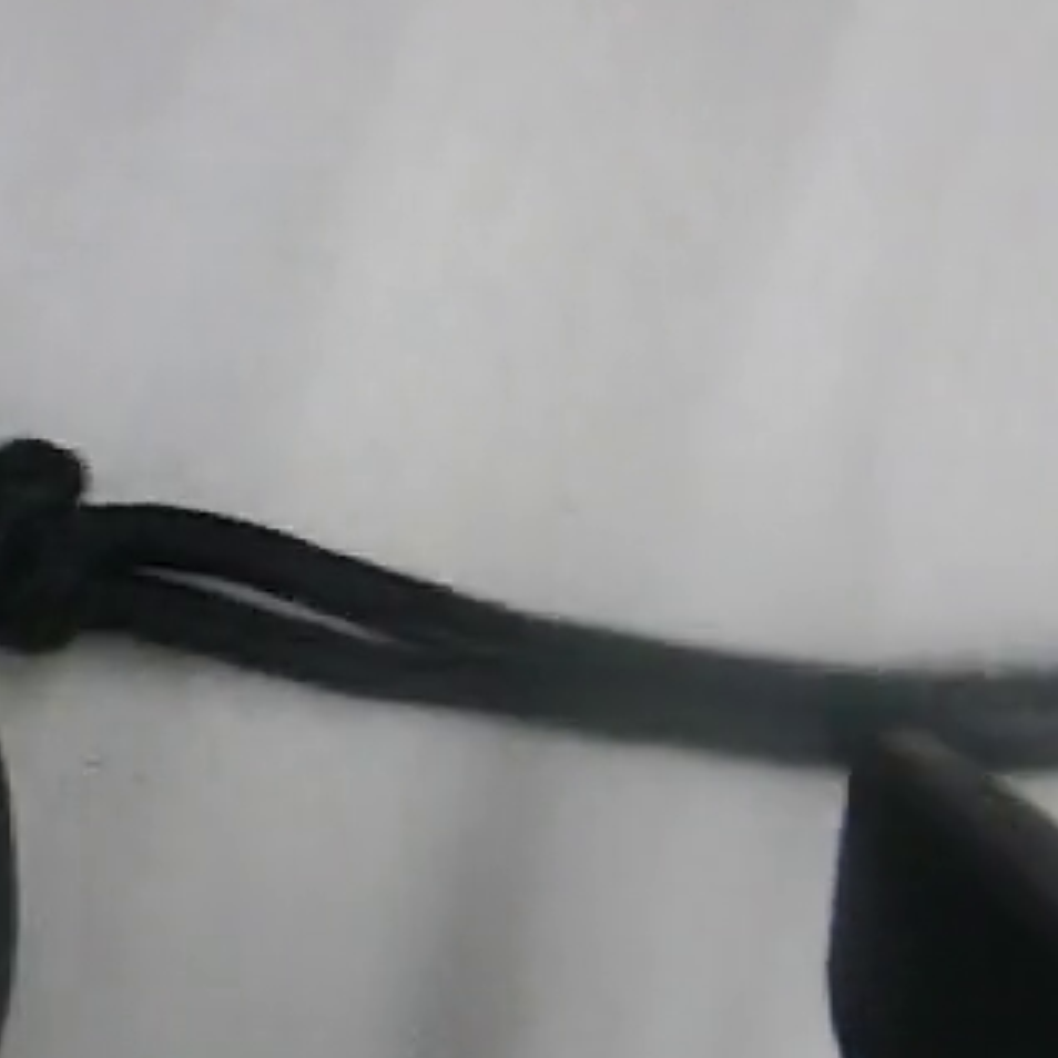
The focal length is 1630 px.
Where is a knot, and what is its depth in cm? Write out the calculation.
Location: (34, 580)
Edges: (22, 440), (37, 649)
Span in pixels = √((37 − 22)² + (649 − 440)²) = 210 px
Actual span ≈ 2.3 cm
Distance from the camera = focal length × actual span ÷ span in pixels = 1630 × 2.3 ÷ 210 = 17.9 cm
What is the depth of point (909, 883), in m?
0.105
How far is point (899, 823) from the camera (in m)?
0.107
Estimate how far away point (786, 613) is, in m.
0.216
